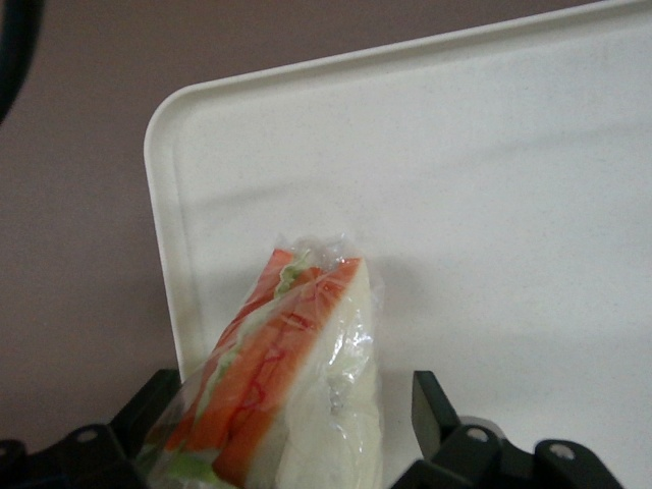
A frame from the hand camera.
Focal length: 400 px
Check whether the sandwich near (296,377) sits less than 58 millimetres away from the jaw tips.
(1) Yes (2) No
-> 1
